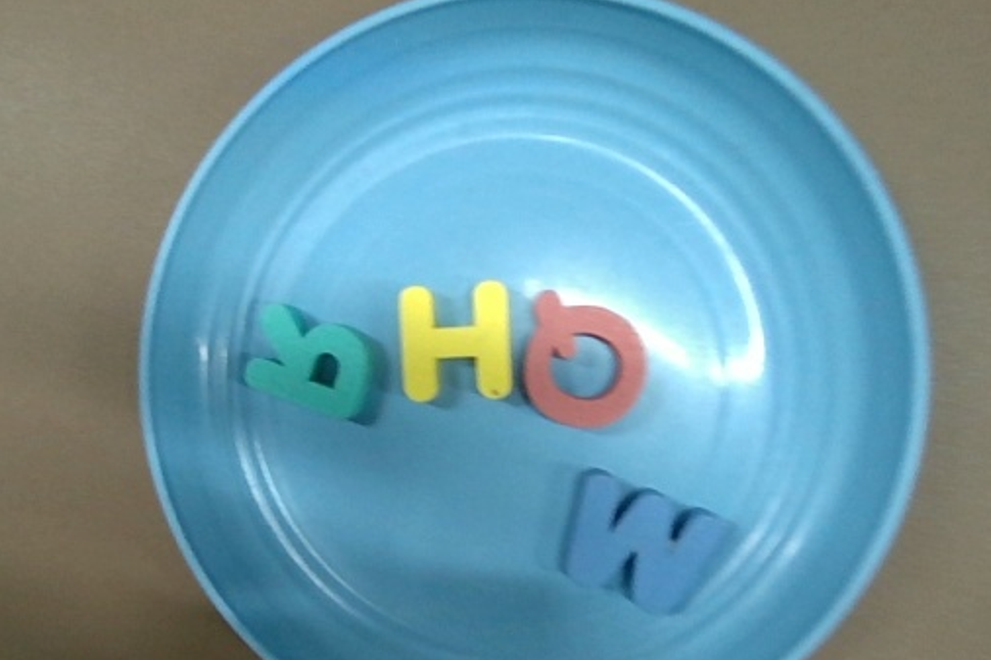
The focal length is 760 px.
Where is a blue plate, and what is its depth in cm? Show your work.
Position in the image: (580, 141)
Endpoints: (141, 372), (927, 372)
Size in the image = 927 - 141 = 786 px
Physical size ≈ 19.6 cm
Depth = focal length * physical size / size in the image = 760 * 19.6 / 786 = 19.0 cm
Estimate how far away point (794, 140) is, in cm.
18.0
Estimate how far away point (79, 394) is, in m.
0.24
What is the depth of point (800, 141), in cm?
17.9
